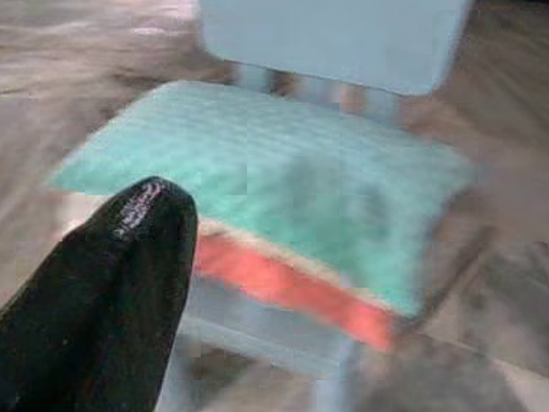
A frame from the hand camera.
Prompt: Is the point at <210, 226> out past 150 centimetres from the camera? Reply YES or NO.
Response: NO

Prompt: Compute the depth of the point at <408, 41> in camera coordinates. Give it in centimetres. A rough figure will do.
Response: ~72 centimetres

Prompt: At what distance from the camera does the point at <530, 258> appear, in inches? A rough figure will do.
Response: ~45 inches

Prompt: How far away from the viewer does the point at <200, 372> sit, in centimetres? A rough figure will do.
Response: ~101 centimetres

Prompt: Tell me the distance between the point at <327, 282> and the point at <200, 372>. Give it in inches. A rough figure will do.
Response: ~18 inches

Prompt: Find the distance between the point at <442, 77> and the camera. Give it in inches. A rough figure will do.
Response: ~29 inches

